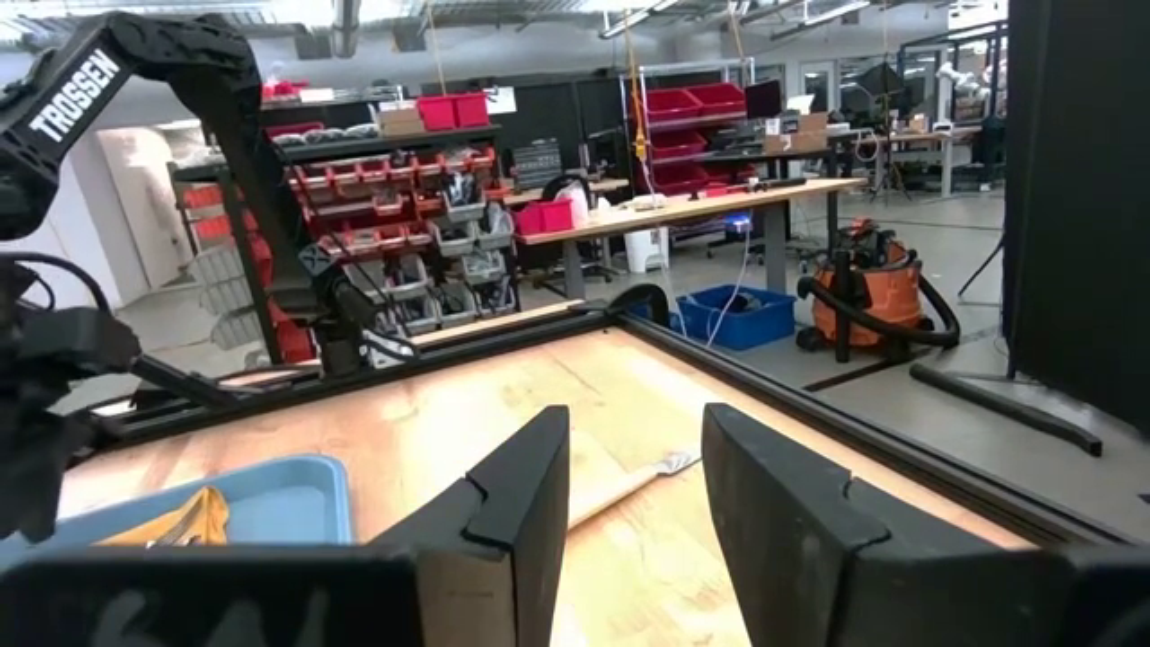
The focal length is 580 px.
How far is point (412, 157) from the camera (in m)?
2.206
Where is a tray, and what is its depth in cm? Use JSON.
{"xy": [290, 505], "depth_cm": 47.8}
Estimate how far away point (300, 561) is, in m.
0.035
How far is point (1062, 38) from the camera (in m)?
1.663
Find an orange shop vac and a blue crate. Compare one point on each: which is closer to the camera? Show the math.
Orange shop vac: pixel (868, 281), depth ≈ 239.9 cm
Blue crate: pixel (751, 329), depth ≈ 288.5 cm
Compare the depths: 239.9 < 288.5
Closer: orange shop vac
